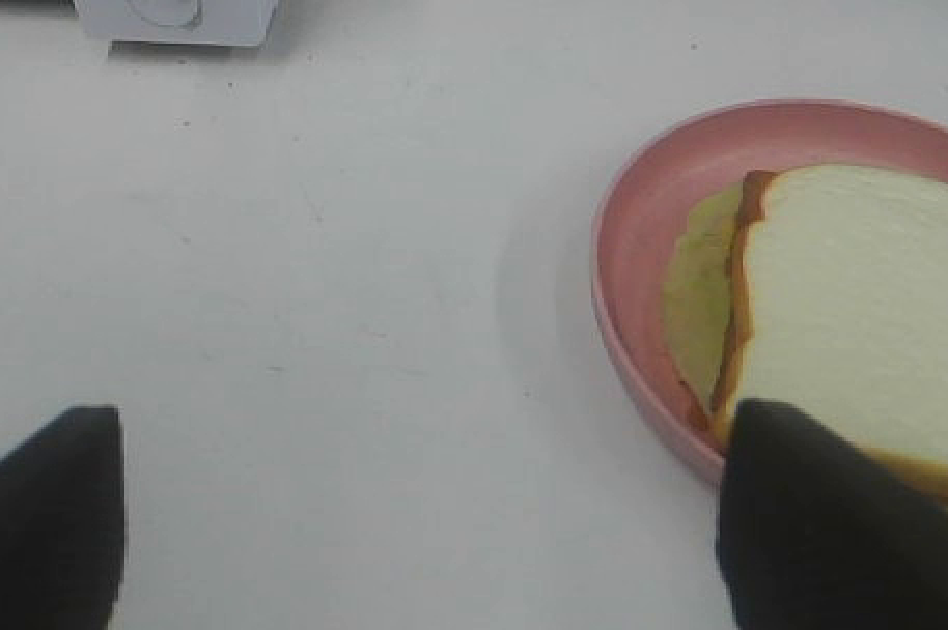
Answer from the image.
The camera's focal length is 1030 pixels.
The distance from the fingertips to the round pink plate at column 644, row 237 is 338 mm.
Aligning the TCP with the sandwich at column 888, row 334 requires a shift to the right.
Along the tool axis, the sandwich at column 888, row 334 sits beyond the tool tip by 222 mm.
